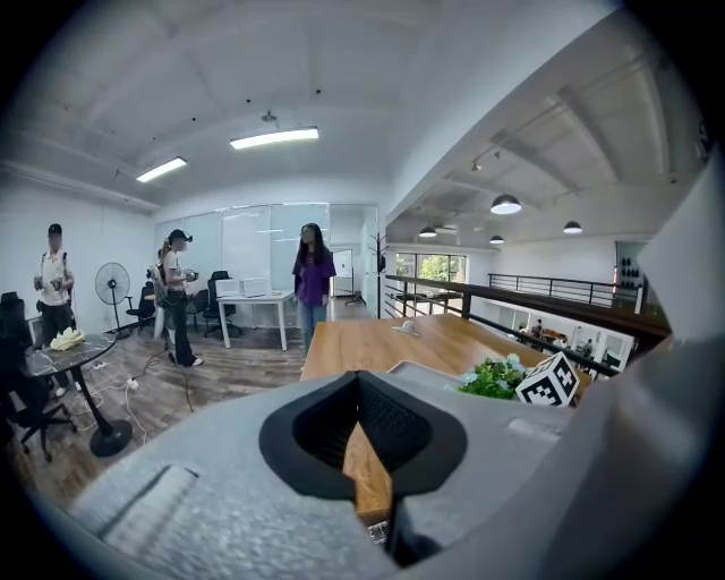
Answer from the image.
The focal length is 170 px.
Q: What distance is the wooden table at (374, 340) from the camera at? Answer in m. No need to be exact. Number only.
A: 0.8
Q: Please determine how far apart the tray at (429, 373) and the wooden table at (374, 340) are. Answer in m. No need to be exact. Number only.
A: 0.4
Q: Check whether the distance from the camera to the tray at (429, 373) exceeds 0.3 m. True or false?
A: true
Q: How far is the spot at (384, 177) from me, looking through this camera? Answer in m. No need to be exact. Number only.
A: 3.0
